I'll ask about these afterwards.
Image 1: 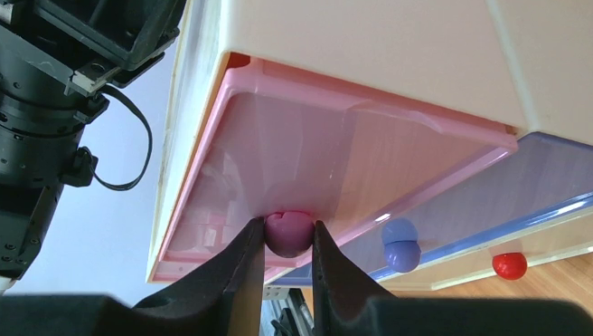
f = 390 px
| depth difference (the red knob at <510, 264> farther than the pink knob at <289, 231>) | 0.084 meters |
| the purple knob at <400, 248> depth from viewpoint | 0.191 meters |
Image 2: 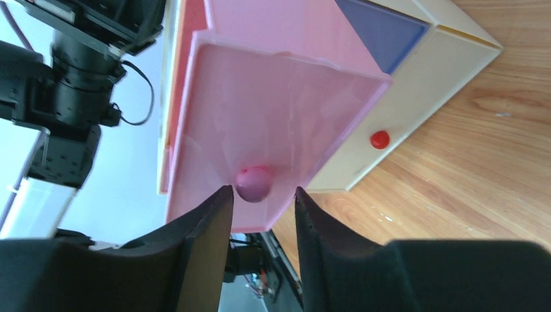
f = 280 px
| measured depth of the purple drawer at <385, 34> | 0.183 meters |
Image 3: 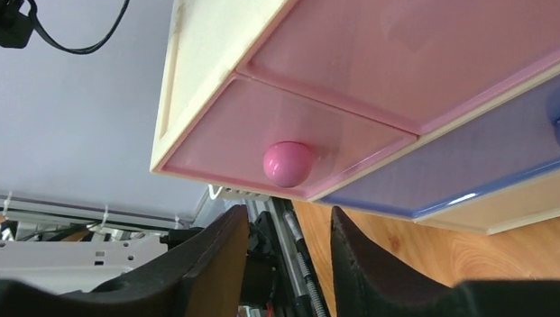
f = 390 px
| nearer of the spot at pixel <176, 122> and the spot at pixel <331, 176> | The spot at pixel <176, 122> |
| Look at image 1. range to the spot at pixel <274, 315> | 0.676 meters |
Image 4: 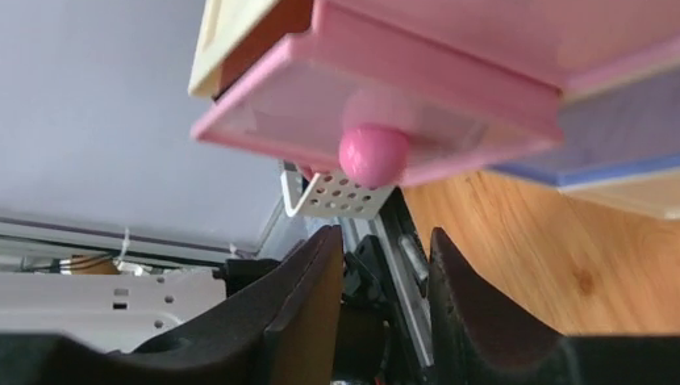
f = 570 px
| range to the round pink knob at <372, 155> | 0.145 meters |
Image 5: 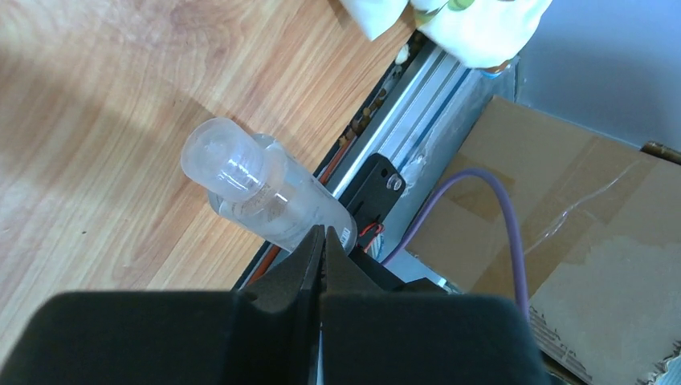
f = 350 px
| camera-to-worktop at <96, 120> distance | 0.116 meters |
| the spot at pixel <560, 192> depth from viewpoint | 0.306 meters |
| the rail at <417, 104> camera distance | 0.274 meters |
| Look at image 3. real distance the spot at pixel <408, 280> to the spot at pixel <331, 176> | 0.104 meters |
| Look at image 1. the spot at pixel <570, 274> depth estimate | 0.235 meters |
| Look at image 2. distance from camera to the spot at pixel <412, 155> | 0.292 meters |
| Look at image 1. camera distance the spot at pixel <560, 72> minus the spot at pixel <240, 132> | 0.020 meters |
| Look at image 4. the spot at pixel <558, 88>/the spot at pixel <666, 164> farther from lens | The spot at pixel <666, 164> |
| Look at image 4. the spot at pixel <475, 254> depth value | 0.407 meters |
